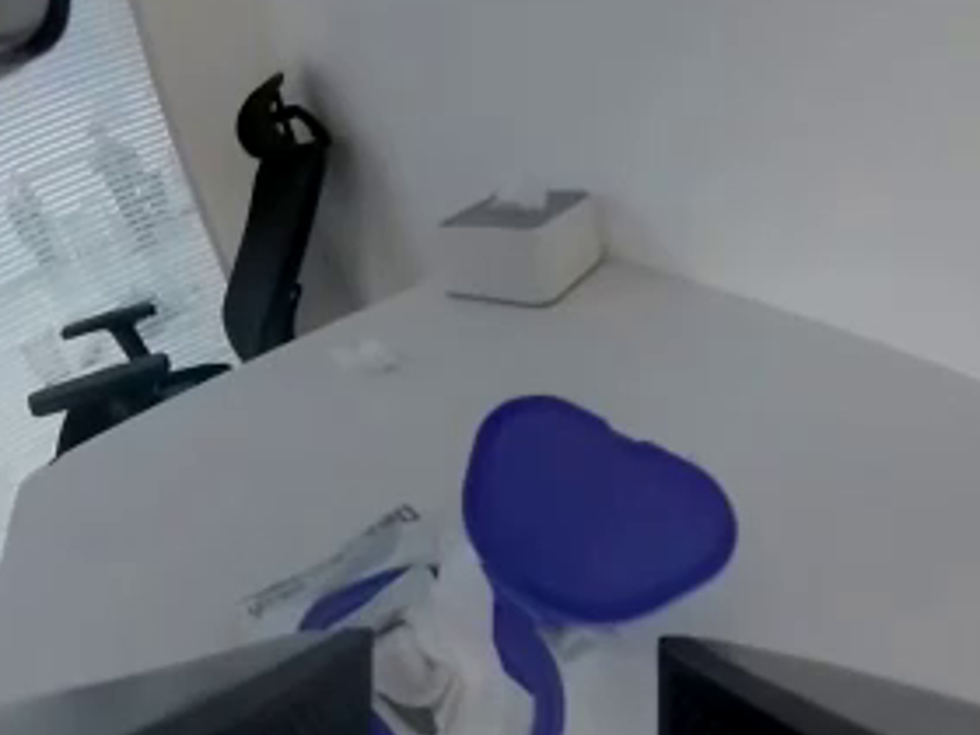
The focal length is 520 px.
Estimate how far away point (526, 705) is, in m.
0.14
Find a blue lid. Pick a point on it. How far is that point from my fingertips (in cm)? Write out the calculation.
Where the fingertips would meet: pixel (479, 624), depth ≈ 10.7 cm
Blue lid: pixel (589, 523), depth ≈ 18.2 cm
Forward = object depth − fingertip depth = 18.2 − 10.7 = 7.5 cm
Right of the fingertips ≈ 3.5 cm
Down from the fingertips ≈ -0.1 cm
Straight-line distance = √(forward² + right² + down²) = √(7.5² + 3.5² + (-0.1)²) = 8.3 cm
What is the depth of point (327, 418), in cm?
35.9
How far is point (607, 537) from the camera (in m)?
0.18
